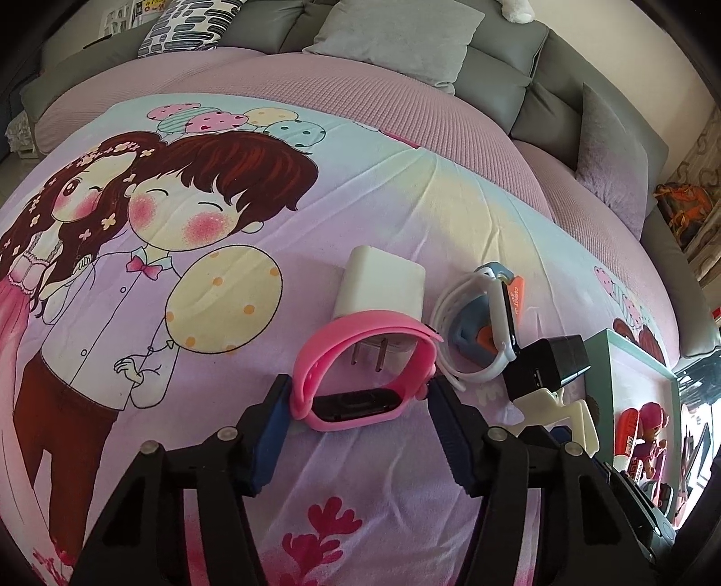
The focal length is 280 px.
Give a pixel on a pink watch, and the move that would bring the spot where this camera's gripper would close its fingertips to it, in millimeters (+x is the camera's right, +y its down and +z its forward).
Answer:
[316,356], offset (-15, -18, -33)

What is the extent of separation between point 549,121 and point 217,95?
907 millimetres

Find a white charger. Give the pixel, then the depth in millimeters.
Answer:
(383, 284), 130 millimeters

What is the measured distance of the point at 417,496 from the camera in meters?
0.11

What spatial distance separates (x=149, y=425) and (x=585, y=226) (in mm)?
637

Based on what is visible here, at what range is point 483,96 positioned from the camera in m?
0.58

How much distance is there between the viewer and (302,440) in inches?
4.29

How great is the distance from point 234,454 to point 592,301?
341 millimetres

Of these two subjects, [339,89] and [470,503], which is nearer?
[470,503]

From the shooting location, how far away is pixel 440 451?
4.81 inches

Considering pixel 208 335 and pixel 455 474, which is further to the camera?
pixel 208 335

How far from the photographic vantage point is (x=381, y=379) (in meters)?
0.13

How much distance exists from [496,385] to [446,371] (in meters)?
0.04

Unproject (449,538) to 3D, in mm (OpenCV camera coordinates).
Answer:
(46, 115, 99)

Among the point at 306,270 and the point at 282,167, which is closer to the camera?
the point at 306,270

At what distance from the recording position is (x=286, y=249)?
0.498ft

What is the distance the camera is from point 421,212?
202mm

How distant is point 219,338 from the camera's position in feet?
0.40

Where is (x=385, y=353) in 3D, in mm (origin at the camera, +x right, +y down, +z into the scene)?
(13, 21, 139)
